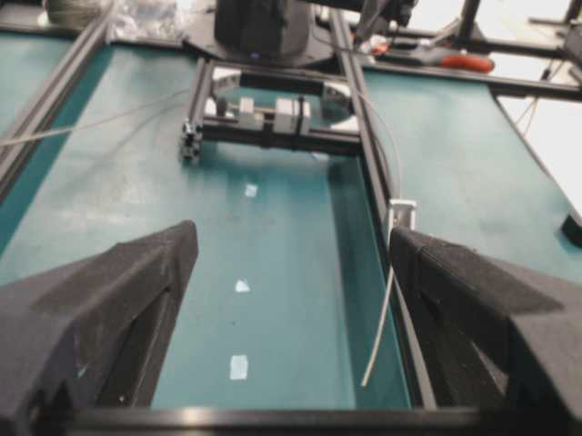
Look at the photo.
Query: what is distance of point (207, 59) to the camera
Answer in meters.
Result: 0.728 m.
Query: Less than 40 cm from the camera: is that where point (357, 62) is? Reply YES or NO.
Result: NO.
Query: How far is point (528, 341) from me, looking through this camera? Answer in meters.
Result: 0.093 m.
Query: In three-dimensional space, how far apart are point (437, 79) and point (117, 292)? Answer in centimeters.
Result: 75.4 cm.
